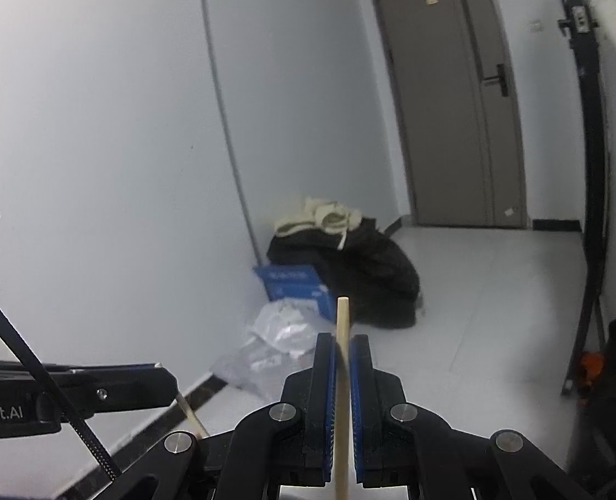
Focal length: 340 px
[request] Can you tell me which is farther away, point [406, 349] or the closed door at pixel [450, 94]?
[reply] My answer is the closed door at pixel [450, 94].
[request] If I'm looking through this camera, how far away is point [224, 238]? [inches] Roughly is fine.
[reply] Close to 48 in.
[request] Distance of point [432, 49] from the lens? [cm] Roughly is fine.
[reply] Approximately 187 cm.
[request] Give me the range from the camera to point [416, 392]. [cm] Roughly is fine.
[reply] It's about 96 cm away.
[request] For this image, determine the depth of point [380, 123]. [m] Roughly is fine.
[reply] Its depth is about 2.20 m.
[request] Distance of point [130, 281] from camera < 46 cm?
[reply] No.
